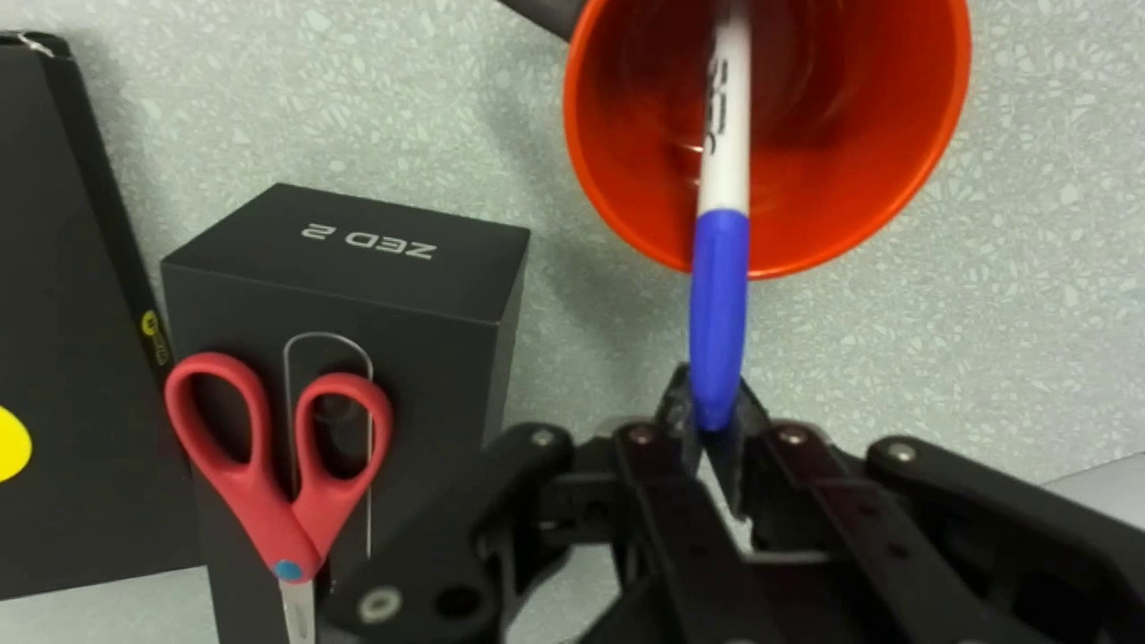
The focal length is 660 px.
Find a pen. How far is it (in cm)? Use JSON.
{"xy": [717, 311], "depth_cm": 15.1}
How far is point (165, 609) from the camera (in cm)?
40.4
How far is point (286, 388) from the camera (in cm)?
21.0
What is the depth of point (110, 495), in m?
0.31
